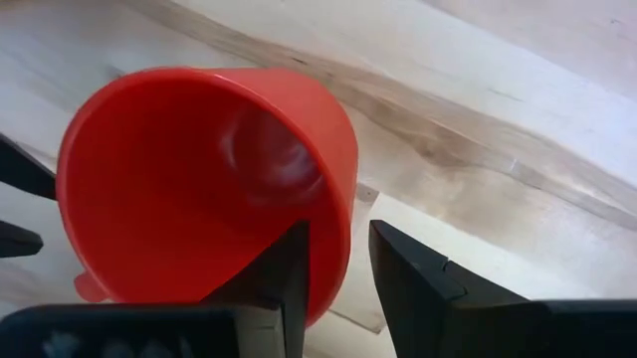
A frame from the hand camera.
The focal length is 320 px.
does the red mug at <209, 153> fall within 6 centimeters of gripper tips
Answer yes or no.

No.

